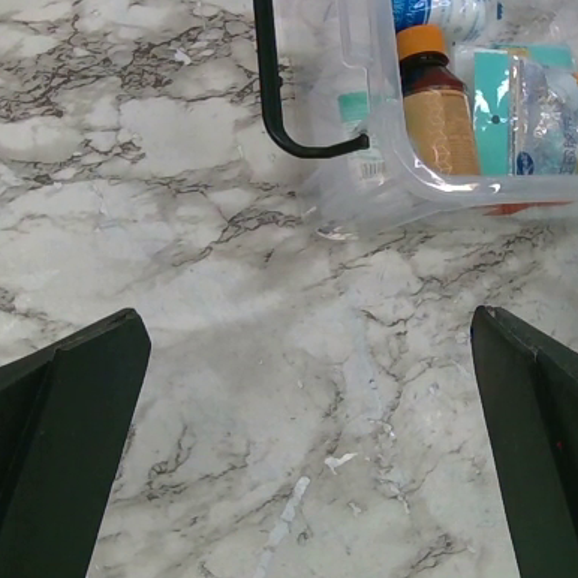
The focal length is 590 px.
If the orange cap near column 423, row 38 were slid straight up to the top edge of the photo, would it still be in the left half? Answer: no
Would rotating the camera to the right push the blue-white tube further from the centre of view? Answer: no
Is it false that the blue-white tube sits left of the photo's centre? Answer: yes
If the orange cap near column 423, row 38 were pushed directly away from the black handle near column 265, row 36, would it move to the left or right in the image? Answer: right
